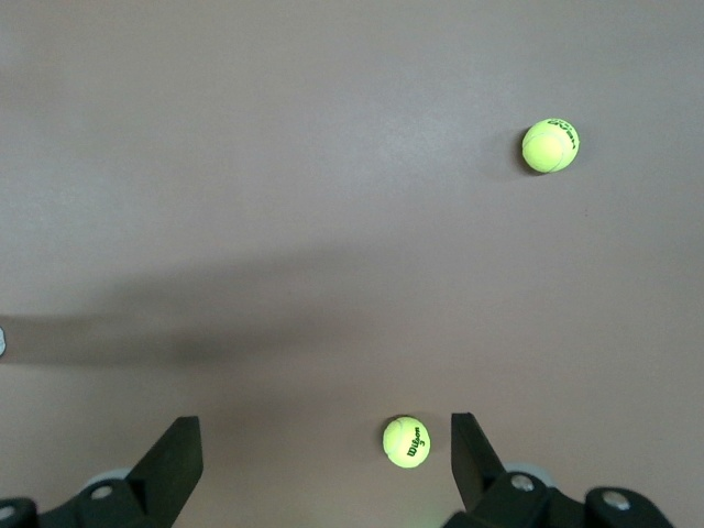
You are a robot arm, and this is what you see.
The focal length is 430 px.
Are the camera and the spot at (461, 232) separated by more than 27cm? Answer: yes
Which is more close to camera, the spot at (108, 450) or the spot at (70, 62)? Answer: the spot at (70, 62)
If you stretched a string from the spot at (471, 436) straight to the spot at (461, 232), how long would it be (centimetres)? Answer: around 48.7cm
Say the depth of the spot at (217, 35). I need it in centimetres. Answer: around 55.3cm
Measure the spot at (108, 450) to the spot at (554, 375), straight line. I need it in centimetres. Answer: around 70.1cm
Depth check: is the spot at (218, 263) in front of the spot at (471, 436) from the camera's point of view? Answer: no
